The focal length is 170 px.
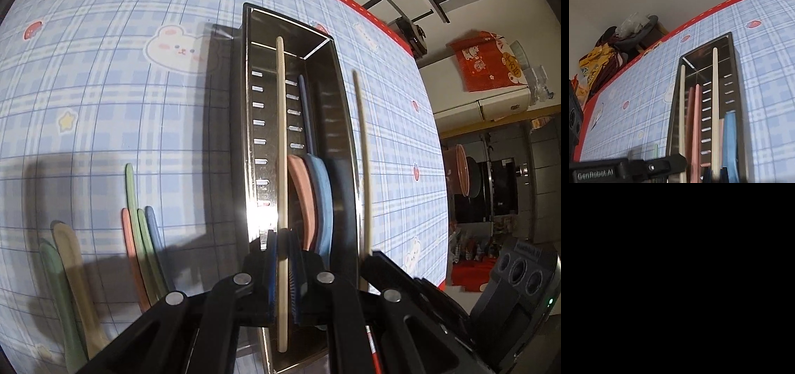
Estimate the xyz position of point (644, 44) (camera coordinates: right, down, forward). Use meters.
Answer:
(-0.289, -0.361, 1.253)

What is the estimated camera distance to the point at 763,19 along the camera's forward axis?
10.90 inches

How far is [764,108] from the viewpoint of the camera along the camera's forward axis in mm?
182

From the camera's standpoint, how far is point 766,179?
13.5cm

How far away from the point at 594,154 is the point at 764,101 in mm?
473

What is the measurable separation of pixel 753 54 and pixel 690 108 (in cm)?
12.5

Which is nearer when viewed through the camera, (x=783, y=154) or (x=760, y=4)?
(x=783, y=154)

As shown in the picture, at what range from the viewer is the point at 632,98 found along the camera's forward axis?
0.433m

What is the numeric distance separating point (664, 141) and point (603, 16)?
1332 mm

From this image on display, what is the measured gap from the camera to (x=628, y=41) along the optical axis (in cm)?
102.1

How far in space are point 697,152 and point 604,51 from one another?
1.016m

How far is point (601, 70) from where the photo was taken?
881mm

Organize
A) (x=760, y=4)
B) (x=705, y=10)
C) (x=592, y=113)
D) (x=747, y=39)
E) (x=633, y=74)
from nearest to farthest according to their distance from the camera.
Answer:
1. (x=747, y=39)
2. (x=760, y=4)
3. (x=633, y=74)
4. (x=592, y=113)
5. (x=705, y=10)

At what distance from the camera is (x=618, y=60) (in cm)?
93.8

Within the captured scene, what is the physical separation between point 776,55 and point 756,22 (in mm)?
106

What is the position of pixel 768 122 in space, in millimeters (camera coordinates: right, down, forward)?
(93, 31, 169)

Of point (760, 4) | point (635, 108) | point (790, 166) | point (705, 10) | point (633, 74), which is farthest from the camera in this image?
point (705, 10)

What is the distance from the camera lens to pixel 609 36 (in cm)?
111.9

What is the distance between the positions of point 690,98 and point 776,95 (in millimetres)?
127

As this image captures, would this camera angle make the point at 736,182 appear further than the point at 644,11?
No

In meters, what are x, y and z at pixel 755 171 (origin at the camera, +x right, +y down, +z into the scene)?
(0.072, 0.079, 0.148)

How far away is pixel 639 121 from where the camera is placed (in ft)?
1.152

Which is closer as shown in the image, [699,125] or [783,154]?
[783,154]
